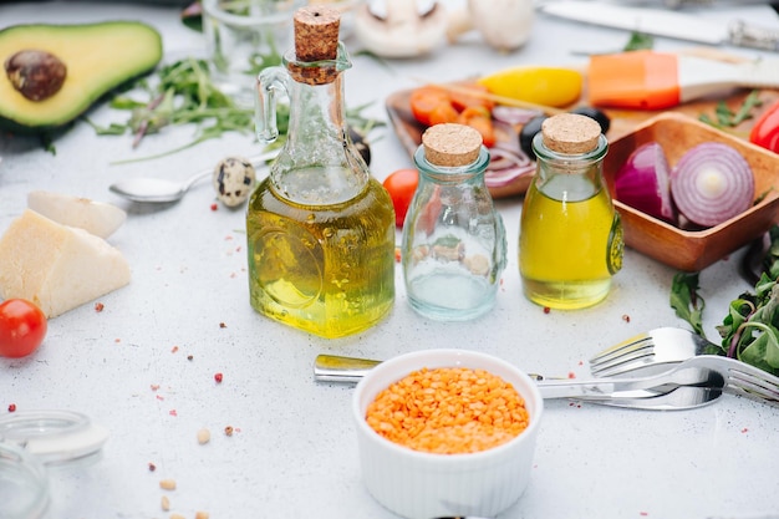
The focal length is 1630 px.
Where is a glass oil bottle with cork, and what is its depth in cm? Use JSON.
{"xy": [319, 199], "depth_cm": 88.8}
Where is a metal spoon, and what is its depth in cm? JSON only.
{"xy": [169, 187], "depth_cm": 105.4}
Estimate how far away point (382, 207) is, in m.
0.902
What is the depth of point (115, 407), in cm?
87.1
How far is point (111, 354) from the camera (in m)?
0.911
